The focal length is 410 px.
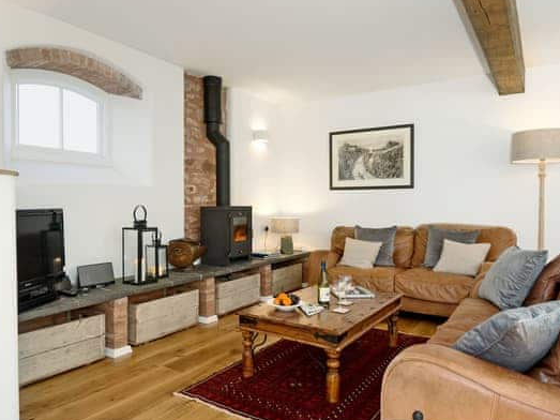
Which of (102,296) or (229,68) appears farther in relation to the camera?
(229,68)

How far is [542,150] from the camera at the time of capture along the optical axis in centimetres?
366

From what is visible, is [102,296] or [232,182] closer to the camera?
[102,296]

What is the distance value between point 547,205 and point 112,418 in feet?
14.1

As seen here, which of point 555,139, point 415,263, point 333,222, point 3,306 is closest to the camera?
point 3,306

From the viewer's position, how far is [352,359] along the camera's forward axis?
300 centimetres

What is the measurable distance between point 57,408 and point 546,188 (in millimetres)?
4583

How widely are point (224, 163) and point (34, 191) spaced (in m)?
2.03

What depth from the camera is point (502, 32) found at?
275 cm

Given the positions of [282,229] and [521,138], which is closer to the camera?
[521,138]

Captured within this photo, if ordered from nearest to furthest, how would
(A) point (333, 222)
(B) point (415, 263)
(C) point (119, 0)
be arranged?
1. (C) point (119, 0)
2. (B) point (415, 263)
3. (A) point (333, 222)

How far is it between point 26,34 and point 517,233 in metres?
4.77

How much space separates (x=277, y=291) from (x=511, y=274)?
2.72 metres

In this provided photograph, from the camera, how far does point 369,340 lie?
344 cm

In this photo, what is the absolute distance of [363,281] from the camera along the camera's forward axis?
4.18 m

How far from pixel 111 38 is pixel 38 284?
209cm

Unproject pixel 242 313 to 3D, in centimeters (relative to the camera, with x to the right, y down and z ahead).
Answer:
(-24, 67, 265)

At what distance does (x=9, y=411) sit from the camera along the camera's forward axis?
6.27 feet

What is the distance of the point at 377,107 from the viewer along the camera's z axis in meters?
5.13

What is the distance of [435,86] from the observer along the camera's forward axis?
4750 millimetres

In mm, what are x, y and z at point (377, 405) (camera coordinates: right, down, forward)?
(557, 1115, 2303)

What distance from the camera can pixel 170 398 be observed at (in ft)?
7.99

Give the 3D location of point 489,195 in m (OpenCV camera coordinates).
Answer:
(2.32, -0.16, 4.43)
